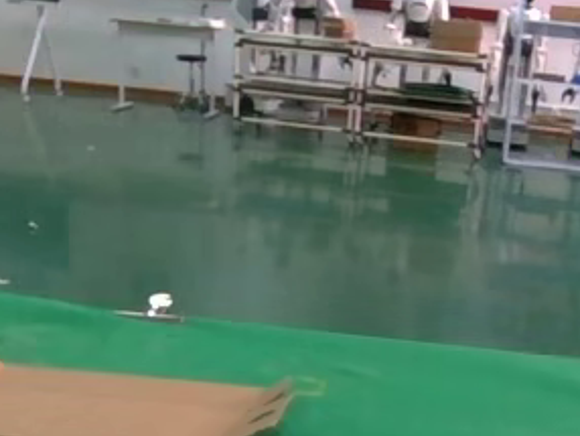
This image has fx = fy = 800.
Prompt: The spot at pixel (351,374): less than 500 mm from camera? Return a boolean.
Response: False

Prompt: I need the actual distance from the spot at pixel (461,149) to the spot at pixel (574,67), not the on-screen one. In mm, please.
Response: 1087 mm.

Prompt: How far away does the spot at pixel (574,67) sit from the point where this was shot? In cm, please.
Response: 599.7 cm.

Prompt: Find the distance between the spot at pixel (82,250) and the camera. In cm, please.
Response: 377.9 cm.

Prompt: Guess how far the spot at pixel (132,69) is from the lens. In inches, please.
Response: 268.8 in.

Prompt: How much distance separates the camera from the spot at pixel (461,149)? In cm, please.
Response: 651.8 cm.

